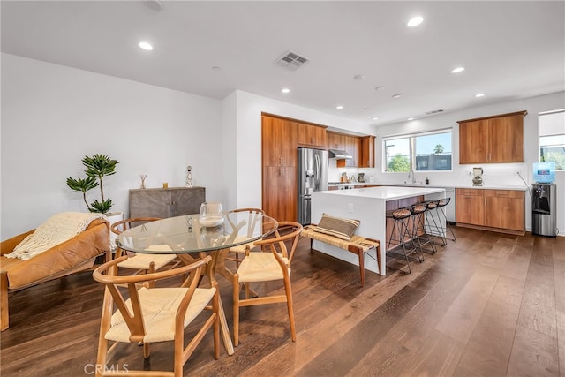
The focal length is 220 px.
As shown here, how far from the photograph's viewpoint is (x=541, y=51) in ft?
9.16

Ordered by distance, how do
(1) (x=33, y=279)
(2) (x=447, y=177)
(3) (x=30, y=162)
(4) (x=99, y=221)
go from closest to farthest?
(1) (x=33, y=279) < (4) (x=99, y=221) < (3) (x=30, y=162) < (2) (x=447, y=177)

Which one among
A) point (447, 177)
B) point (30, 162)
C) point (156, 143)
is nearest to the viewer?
point (30, 162)

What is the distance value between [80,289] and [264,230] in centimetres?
225

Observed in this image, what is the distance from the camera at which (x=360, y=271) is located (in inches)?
98.2

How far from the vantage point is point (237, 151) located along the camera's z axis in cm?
399

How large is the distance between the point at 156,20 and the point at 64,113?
2.18 m

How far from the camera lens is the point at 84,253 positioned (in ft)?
7.12

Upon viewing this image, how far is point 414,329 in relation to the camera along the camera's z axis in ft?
5.61

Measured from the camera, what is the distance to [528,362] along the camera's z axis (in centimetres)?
140

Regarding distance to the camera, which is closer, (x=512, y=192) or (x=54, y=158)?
(x=54, y=158)

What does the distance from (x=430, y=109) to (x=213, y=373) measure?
20.8ft

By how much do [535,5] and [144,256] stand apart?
171 inches

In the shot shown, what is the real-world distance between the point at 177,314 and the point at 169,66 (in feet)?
11.0

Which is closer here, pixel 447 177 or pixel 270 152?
pixel 270 152

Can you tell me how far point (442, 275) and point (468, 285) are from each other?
0.25m

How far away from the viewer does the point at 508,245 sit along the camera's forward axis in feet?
11.9

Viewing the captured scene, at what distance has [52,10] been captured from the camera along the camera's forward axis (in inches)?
81.7

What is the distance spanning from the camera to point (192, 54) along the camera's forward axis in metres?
2.83

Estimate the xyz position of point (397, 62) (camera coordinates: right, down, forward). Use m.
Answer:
(1.61, -1.77, 3.04)

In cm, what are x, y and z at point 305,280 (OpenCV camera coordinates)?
(26, 107, 252)

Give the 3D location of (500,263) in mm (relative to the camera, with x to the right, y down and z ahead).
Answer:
(2902, 1001, 2891)
